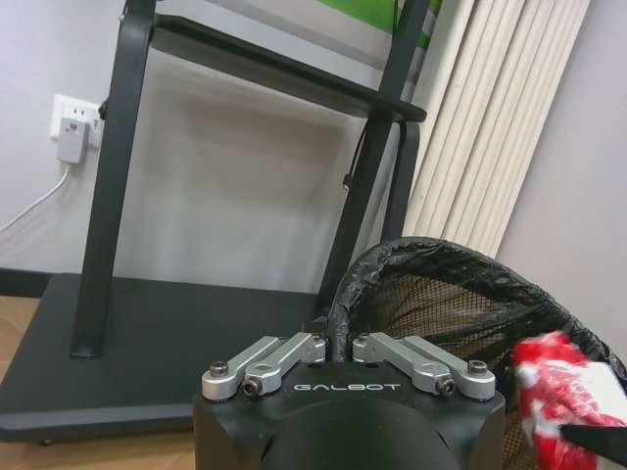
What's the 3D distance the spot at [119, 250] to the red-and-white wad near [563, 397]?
34 in
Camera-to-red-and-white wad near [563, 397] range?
8 in
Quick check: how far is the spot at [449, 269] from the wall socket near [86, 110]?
31 in
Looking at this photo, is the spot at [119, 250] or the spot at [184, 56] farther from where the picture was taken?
The spot at [119, 250]
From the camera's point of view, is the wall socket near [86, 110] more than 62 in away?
No
